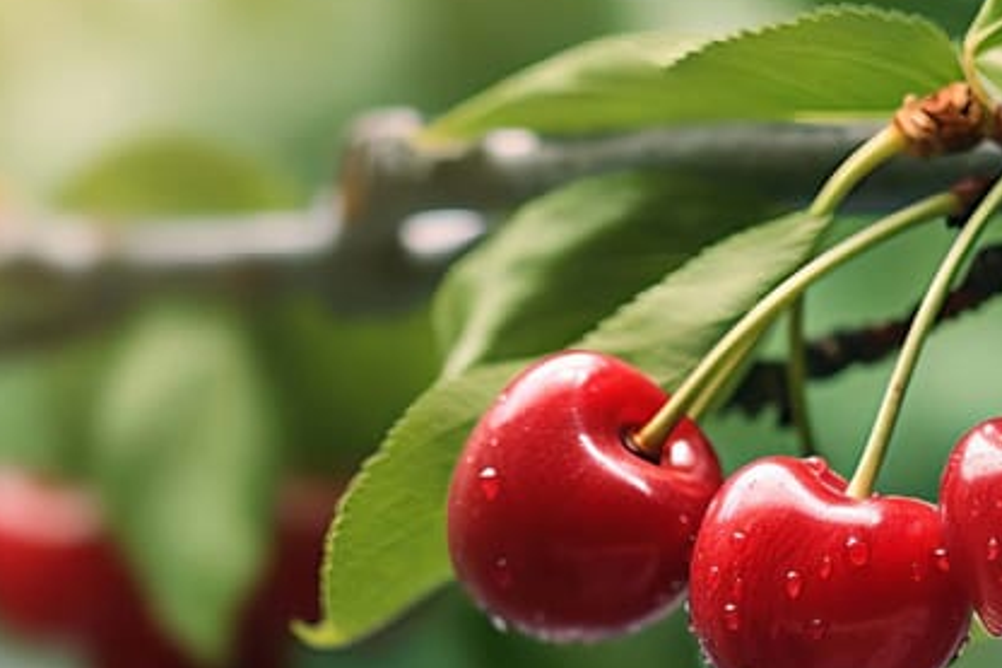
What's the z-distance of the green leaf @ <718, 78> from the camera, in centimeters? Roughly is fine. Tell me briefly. From the viewpoint of this photo, the green leaf @ <718, 78> is 33cm away.
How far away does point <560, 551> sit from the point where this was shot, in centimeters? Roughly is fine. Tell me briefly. Point <560, 551> lies at roughly 28cm from the camera.
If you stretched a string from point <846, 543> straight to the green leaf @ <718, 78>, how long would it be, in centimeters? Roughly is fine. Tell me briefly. Measured point to point, point <846, 543> and the green leaf @ <718, 78> are 7cm apart.
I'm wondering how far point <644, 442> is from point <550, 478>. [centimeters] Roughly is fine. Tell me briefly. The real-world distance between point <550, 478> and point <644, 442> is approximately 1cm.
